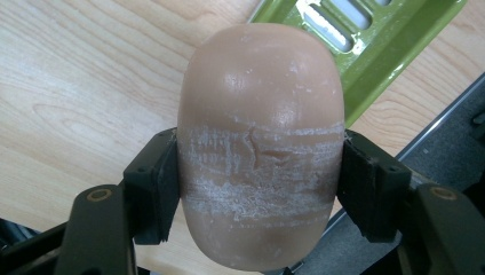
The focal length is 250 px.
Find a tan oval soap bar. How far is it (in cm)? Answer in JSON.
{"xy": [260, 131], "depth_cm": 6.3}
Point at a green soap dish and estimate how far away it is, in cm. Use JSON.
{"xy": [376, 32], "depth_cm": 16.0}
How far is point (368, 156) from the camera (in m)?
0.070
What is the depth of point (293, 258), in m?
0.076
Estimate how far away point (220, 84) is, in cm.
6.3
